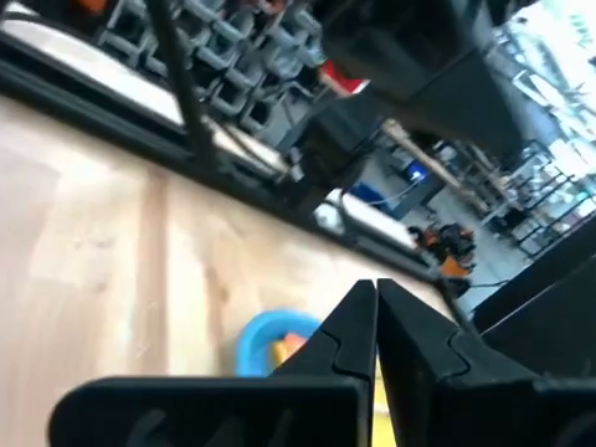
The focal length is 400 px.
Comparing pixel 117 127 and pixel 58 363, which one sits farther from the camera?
pixel 117 127

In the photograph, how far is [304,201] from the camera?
20.61 inches

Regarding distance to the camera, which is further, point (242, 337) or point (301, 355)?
point (242, 337)

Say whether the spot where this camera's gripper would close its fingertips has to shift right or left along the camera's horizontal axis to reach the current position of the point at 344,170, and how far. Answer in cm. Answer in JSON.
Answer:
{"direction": "right", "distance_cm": 3.7}

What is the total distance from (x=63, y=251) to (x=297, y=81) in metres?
1.860

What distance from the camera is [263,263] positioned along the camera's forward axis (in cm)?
43.6

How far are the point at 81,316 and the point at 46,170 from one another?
131mm

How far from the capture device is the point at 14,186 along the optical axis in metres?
0.300

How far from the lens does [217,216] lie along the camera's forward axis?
17.32 inches

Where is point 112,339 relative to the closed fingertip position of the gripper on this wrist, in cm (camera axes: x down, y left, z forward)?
(5.5, 13.9, 16.0)

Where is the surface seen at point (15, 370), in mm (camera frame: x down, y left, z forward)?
(77, 147, 222)

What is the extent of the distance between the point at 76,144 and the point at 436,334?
1.251ft

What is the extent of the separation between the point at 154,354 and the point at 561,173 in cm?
454.3

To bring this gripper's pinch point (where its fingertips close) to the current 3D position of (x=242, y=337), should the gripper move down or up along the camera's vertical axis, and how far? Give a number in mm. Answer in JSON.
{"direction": "down", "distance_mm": 67}

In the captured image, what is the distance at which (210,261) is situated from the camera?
0.382 meters

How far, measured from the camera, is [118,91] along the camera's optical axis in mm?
437

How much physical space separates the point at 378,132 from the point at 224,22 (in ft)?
5.100

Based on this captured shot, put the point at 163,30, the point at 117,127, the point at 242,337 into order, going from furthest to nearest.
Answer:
the point at 117,127 > the point at 163,30 > the point at 242,337

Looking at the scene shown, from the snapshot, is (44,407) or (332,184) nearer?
(44,407)

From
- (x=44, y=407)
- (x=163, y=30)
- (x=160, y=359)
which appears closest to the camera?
(x=44, y=407)

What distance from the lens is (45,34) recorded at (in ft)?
1.399

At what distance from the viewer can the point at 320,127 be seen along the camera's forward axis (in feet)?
1.550

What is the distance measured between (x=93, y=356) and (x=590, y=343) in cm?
126.7

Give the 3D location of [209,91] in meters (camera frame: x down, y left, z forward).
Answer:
(-0.613, 0.405, 1.915)

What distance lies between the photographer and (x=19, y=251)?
0.269 metres

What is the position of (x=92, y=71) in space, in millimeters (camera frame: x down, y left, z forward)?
(-157, 210, 434)

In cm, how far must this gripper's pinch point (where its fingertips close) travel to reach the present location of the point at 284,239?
39.5
